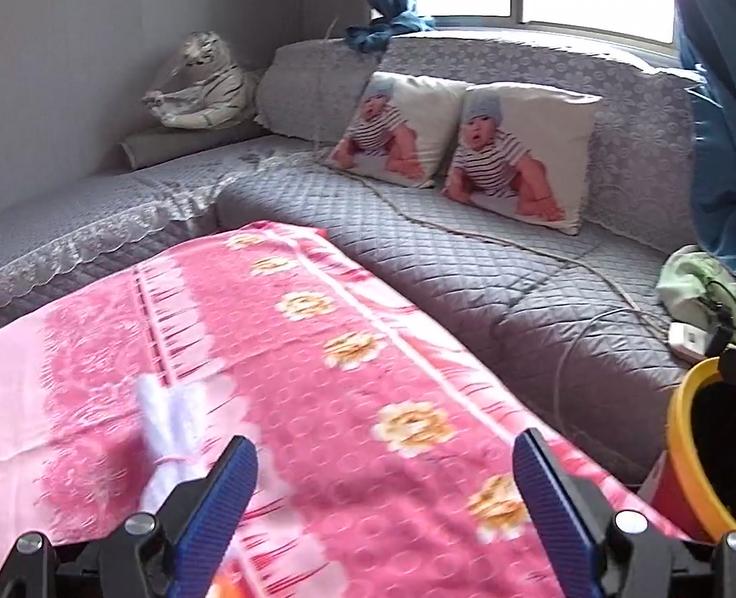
Operator: What's the depth to point (304, 427) in cm? No need to be exact. Leave out the unit.
Robot: 27
Operator: Find the depth of point (641, 113). Measure in cm. No need to be exact. Leave out the unit.
Robot: 84
Operator: How far is point (347, 25) from where the picture was taken in cm? No need to be exact. Leave out the unit.
Robot: 184
Operator: Where along the depth axis is point (234, 556), counting from the camera in cm? No need to be exact. Leave out the unit.
Robot: 20
Operator: Which one is farther, camera-wise: point (218, 129) or point (602, 259)?
Robot: point (218, 129)
Operator: At what distance from the camera does point (75, 62) appear in cm? No need to be exact. Leave out the unit.
Robot: 138
Operator: How far apart are point (234, 556) and point (641, 113) in real space, point to point in cm? No need to be exact. Leave out the unit.
Robot: 120
